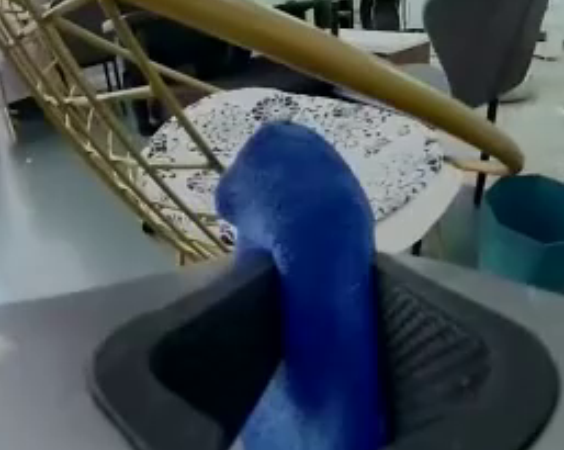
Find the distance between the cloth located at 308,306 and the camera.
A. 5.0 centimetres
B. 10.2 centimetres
B
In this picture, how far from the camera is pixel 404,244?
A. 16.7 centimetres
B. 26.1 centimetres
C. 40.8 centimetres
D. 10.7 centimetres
B
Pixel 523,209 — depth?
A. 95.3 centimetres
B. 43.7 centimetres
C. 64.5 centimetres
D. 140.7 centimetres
C
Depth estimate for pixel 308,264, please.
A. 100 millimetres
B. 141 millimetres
A
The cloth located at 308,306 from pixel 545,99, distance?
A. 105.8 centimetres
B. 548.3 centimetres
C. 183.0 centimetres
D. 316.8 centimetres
D
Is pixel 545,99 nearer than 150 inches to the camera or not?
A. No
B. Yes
B
